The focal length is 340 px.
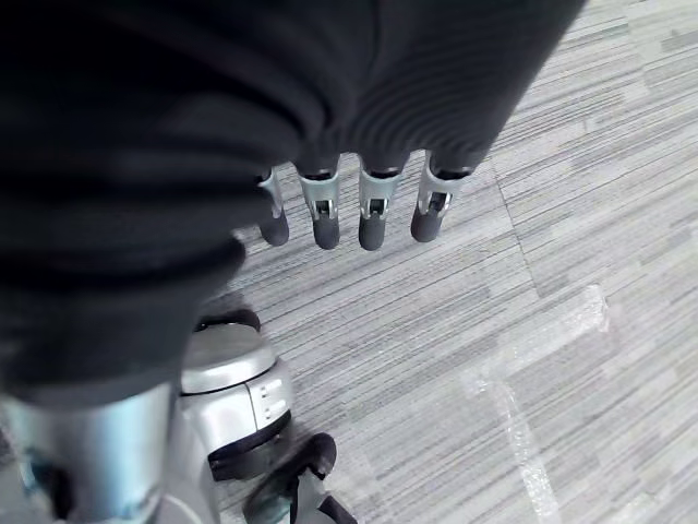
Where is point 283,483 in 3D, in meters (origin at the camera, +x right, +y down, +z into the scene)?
(-0.086, 0.354, 0.592)

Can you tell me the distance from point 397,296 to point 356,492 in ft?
1.196

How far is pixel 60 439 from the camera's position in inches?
5.45

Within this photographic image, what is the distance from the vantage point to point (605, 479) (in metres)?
0.740

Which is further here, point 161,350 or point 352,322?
point 352,322

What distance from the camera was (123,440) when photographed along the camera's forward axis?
149mm

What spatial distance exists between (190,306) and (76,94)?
0.057m

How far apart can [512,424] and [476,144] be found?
0.762m

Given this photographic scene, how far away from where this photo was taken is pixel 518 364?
2.275 feet

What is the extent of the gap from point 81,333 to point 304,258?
0.483 meters

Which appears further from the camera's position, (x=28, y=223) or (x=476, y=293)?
(x=476, y=293)

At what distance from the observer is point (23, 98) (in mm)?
80

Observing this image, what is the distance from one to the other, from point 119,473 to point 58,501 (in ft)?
0.103

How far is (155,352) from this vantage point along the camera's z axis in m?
0.134

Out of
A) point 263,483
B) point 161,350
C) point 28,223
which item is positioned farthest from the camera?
point 263,483

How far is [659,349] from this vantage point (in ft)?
2.540

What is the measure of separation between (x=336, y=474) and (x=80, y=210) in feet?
2.131

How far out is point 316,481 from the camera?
0.552 meters

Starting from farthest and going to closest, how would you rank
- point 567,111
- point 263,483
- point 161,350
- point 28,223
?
point 567,111 → point 263,483 → point 161,350 → point 28,223

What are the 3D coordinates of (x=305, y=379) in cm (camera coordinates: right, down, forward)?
(-4.7, 17.8, 59.9)

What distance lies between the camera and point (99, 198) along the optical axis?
68mm

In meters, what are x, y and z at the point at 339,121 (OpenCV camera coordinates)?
(0.001, -0.033, 0.073)

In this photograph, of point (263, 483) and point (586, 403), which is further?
point (586, 403)
